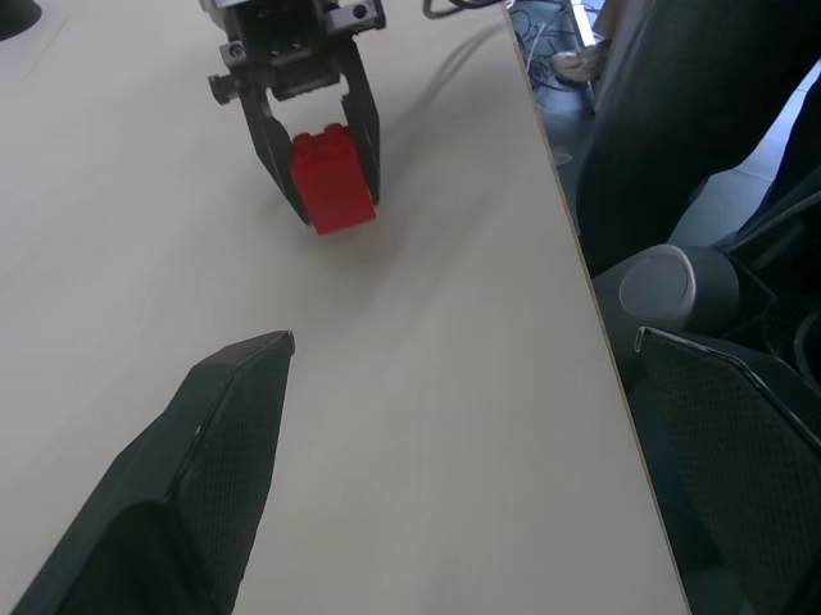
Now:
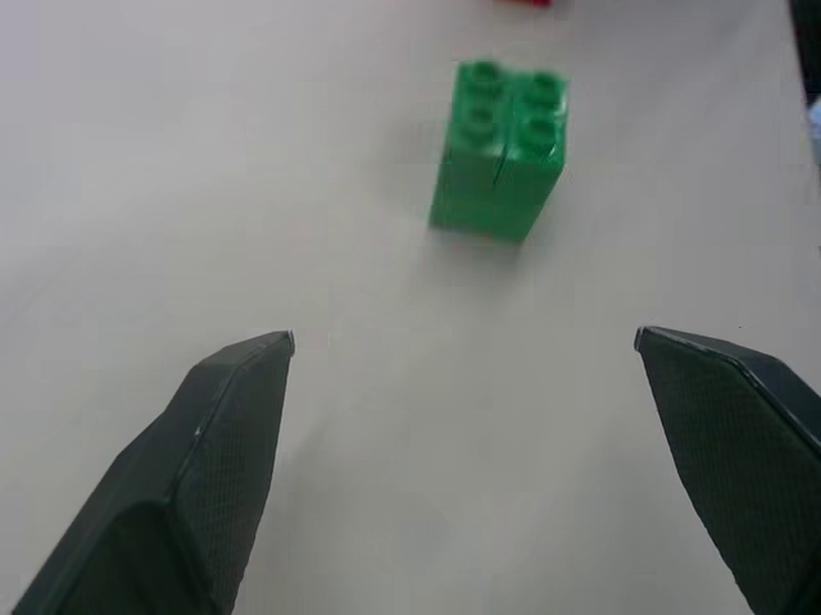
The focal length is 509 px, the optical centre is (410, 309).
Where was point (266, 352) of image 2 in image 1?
on the gripper
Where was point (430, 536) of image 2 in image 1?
out of view
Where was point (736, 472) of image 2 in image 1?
on the gripper
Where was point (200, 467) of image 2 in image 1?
on the gripper
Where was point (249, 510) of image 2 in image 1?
on the gripper
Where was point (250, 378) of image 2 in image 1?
on the gripper
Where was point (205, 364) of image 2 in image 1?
on the gripper
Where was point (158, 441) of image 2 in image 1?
on the gripper
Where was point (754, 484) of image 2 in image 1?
on the gripper
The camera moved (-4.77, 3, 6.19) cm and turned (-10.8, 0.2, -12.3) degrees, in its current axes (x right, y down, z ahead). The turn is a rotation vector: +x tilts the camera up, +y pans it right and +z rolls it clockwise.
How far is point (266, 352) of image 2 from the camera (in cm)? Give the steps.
Match in image 1: it moves with the camera, so can't triangulate
Depth ≈ 8.7 cm
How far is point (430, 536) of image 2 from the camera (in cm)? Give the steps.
Match in image 1: out of view, so can't triangulate
Depth ≈ 11.7 cm
